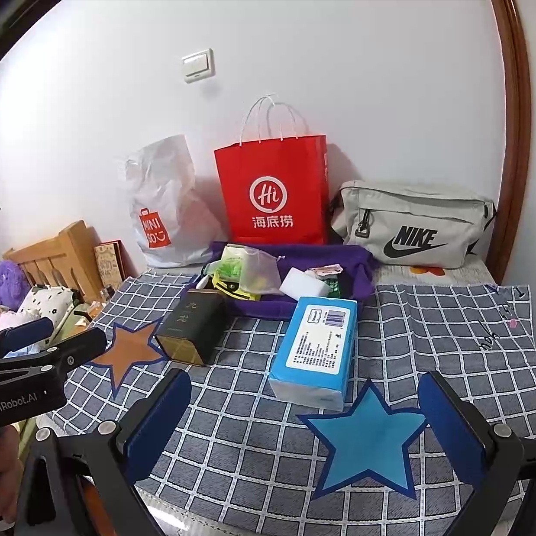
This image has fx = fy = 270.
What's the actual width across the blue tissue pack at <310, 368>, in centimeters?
9.2 centimeters wide.
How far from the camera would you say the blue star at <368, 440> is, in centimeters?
It's 27.4 centimeters away.
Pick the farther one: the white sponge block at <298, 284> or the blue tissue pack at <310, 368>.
The white sponge block is the more distant one.
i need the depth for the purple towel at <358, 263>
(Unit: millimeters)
Close to 524 millimeters.
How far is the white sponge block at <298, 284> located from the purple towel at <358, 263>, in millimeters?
The distance is about 138 millimeters.
